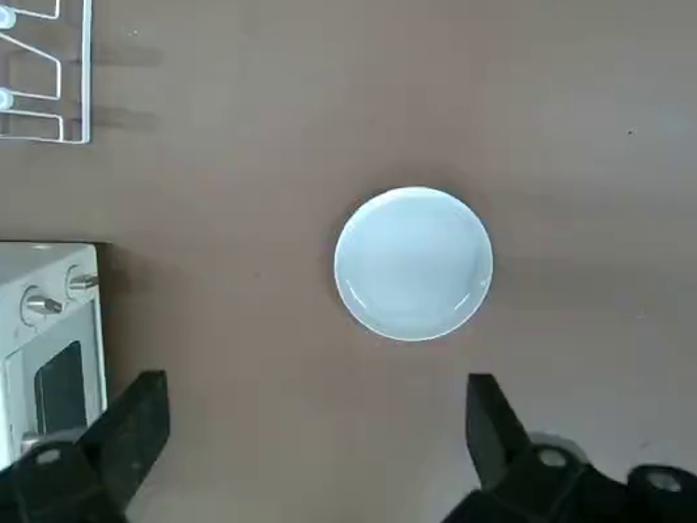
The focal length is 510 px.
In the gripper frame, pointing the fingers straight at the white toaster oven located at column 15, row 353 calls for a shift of 286 millimetres left and 104 millimetres down.
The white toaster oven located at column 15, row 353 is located 404 millimetres from the end effector's fingertips.
